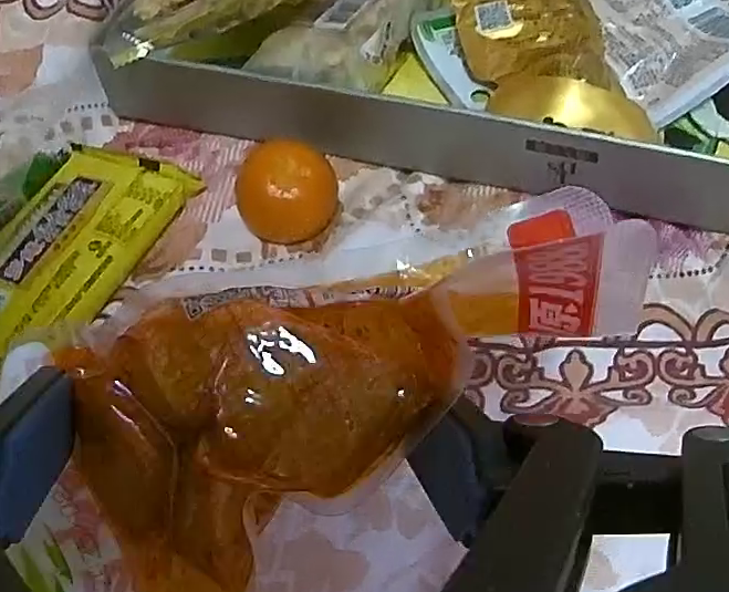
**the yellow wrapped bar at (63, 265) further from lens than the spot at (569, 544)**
yes

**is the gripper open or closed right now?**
open, with its fingers spread apart

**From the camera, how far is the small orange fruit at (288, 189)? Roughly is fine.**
26 cm

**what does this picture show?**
a gripper is around a vacuum-packed piece of brown meat on a patterned tablecloth, with an orange fruit, a yellow packet and a silver tray of packaged items nearby.

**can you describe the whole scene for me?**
a table is covered with a floral patterned cloth, and a clear sealed pack of brown meat with a red label sits in front, between the dark fingers of a gripper. behind it are a round orange fruit and a yellow packet on the left. at the back there's a silver-grey tray or box holding various packaged items, some in gold and clear wrapping.

